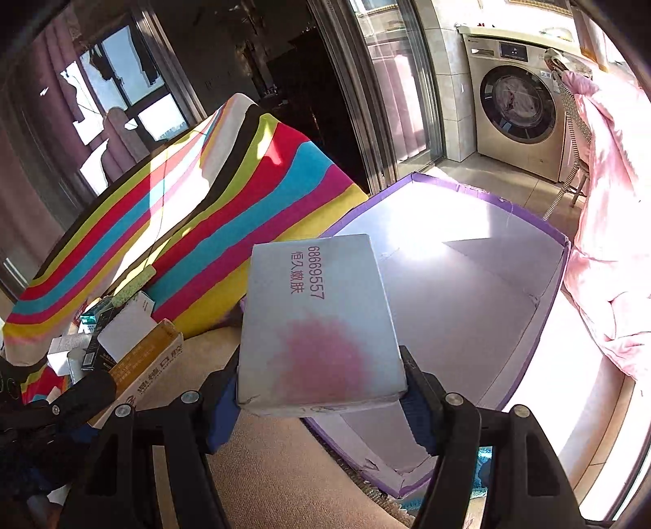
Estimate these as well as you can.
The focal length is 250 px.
Input: Range to the purple-edged bin @ (468, 261)?
Options: 7.5cm | 69.1cm | 32.9cm | 15.7cm
Output: 32.9cm
Input: Report the depth value at the point at (184, 374).
Options: 37.2cm | 17.0cm
Output: 17.0cm
Input: What distance separates the point at (506, 169) from the pink-stained carton @ (320, 322)?
Options: 117.0cm | 55.6cm | 80.7cm | 169.6cm
Output: 169.6cm
Input: I'm trying to tell which is farther from the camera, the point at (465, 426) or the pink-stained carton @ (320, 322).
Options: the point at (465, 426) | the pink-stained carton @ (320, 322)
Output: the pink-stained carton @ (320, 322)
